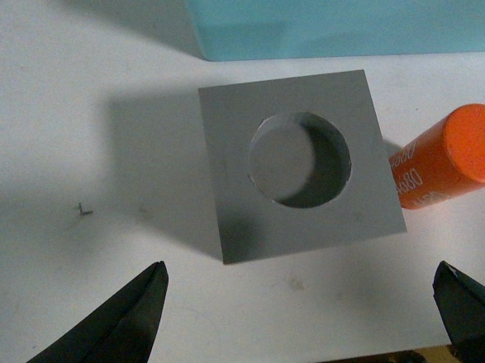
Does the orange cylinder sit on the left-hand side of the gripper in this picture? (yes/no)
no
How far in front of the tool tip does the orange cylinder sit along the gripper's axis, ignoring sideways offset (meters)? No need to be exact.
0.07 metres
